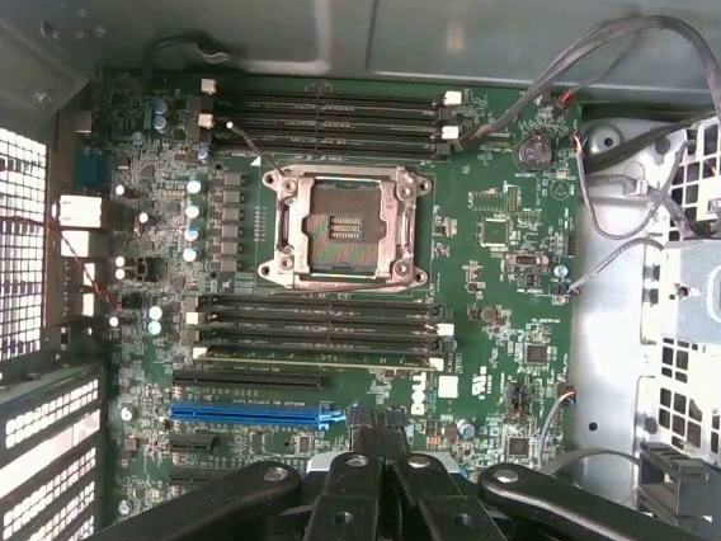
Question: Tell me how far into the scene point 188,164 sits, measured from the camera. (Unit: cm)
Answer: 30.3 cm

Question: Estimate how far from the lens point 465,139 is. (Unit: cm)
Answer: 28.9 cm

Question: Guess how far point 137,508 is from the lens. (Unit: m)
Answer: 0.306 m

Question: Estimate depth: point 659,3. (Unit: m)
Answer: 0.213 m

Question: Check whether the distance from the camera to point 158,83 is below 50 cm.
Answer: yes

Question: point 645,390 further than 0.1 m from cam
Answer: yes

